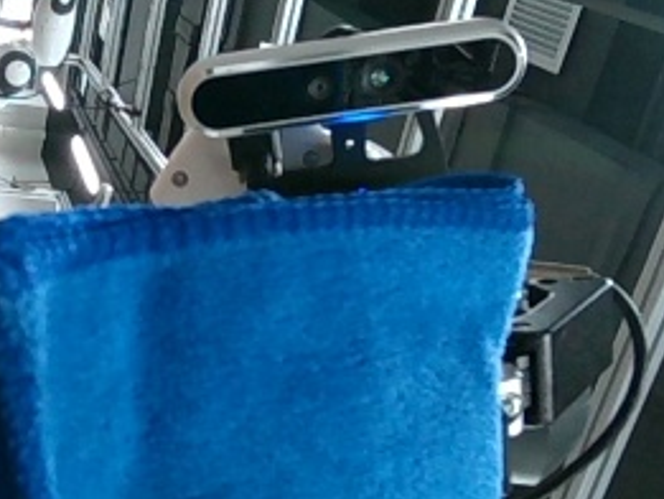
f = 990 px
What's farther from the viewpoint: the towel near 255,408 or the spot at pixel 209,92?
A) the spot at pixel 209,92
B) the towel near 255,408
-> A
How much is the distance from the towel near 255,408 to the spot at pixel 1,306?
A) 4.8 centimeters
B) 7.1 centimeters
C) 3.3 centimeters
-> A
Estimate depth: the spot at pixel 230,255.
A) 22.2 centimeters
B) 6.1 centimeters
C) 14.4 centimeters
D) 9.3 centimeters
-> C
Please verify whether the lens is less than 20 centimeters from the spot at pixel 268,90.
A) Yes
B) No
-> B
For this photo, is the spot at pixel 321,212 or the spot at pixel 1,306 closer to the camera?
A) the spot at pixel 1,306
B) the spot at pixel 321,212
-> A
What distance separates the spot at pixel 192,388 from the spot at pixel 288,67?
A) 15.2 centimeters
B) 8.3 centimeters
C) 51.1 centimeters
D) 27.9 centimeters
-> A
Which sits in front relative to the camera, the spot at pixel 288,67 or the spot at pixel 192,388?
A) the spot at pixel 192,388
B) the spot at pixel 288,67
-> A
